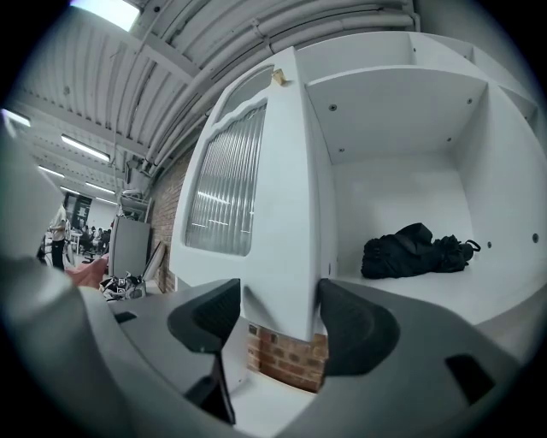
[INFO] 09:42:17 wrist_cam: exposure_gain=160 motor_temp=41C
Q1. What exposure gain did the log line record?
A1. The log line recorded an exposure gain of 160.

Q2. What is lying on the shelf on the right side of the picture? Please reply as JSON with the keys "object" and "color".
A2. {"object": "bundle of fabric or a soft bag", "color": "black"}

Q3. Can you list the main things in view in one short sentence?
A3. I can see a white cabinet with an open door, a black cloth-like bundle, dark gripper fingers, brick walls, ceiling lights and pipes, and people in the background.

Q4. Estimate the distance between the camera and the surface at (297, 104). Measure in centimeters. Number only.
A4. 12

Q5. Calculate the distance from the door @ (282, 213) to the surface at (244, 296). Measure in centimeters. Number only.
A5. 9

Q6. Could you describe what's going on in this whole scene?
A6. A gripper with two dark fingers is up close to a white cabinet whose door, fitted with a ribbed glass panel, stands open. Behind it is a large indoor space with brick walls, overhead pipes and strip lights. A few people can be seen far off on the left.

